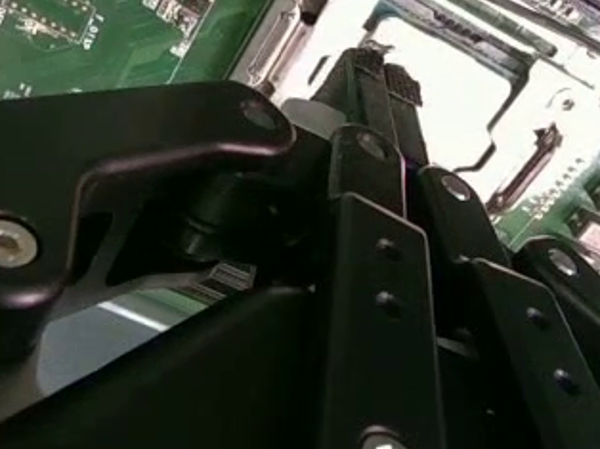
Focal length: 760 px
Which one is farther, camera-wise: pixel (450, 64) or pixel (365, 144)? Pixel (450, 64).
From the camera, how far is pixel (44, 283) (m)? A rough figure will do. 0.07 m.
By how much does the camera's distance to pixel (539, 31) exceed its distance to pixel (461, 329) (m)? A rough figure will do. 0.08 m.
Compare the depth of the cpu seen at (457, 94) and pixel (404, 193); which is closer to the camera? Pixel (404, 193).
